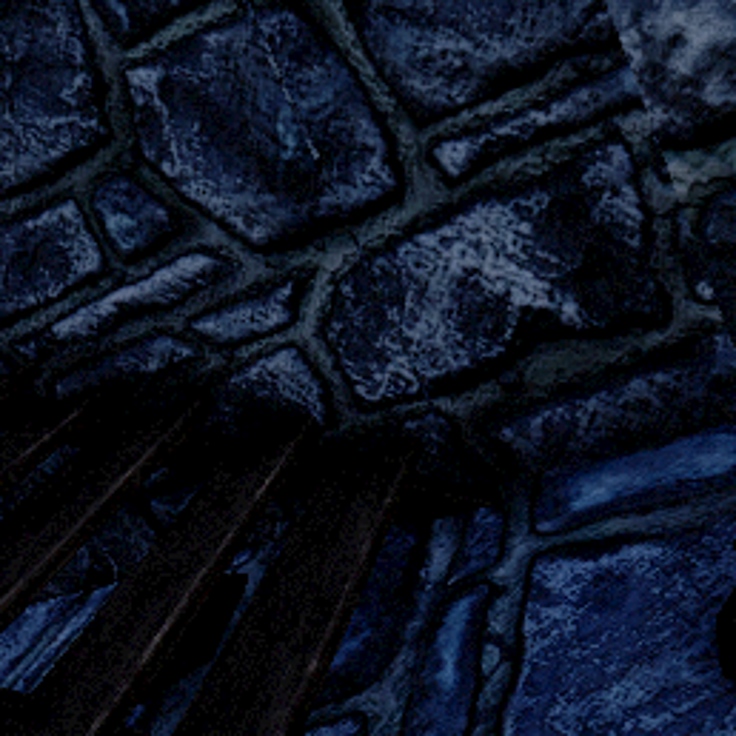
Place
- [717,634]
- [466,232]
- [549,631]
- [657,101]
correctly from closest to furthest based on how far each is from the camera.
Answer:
1. [657,101]
2. [717,634]
3. [549,631]
4. [466,232]

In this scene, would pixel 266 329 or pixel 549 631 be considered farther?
pixel 266 329

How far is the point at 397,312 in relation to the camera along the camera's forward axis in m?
3.11

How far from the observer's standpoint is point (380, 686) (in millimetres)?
2426

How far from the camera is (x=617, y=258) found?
2.88 m

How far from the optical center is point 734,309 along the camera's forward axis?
1345 millimetres

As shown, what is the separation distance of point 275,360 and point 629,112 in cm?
140

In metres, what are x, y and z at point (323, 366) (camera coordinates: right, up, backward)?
(-0.18, 0.00, -3.25)

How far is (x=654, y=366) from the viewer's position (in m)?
2.98

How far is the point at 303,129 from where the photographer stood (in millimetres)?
2946

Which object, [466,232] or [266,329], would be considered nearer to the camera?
[466,232]

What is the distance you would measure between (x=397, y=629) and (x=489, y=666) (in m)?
0.39

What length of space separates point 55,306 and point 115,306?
27cm

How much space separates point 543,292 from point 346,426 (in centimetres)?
85

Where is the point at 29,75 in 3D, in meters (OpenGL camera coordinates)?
(-1.20, 1.02, -3.10)

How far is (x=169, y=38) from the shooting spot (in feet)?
9.63

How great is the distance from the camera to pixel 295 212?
306cm

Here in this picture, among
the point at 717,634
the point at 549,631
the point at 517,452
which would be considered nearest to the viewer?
the point at 717,634

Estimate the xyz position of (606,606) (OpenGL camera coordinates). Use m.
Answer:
(0.58, -0.60, -2.37)

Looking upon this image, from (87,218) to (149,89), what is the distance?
1.77 feet

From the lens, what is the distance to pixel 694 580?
7.65ft

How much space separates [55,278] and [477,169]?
1.63m
